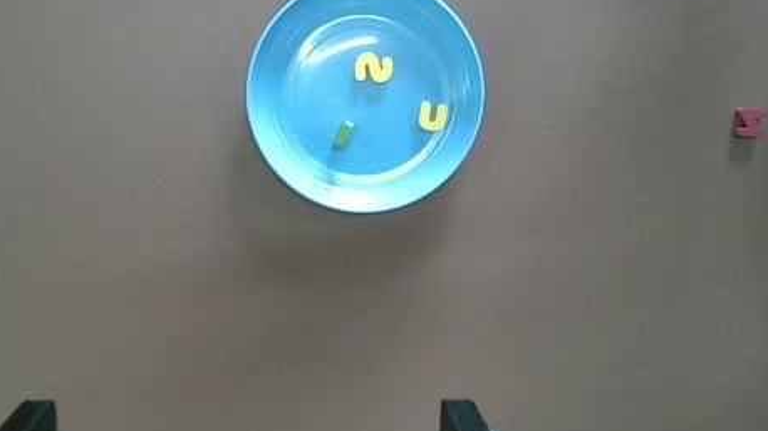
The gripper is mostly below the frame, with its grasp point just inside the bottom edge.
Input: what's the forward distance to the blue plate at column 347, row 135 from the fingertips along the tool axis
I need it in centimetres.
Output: 39.7
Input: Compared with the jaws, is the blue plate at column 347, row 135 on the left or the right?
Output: right
